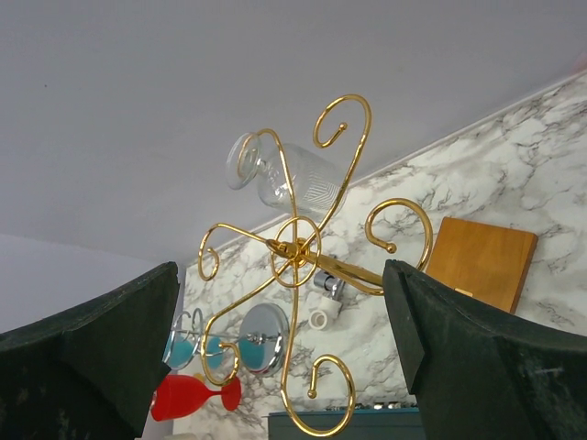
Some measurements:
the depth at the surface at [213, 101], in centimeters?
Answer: 51.2 centimeters, roughly.
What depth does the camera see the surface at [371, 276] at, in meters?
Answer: The depth is 0.309 meters.
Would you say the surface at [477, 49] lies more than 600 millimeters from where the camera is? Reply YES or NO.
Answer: NO
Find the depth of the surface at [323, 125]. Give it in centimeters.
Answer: Around 56.5 centimeters.
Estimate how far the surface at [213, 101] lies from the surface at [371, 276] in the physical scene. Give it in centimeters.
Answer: Estimated: 35.0 centimeters.
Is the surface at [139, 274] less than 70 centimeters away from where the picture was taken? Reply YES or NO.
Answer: NO
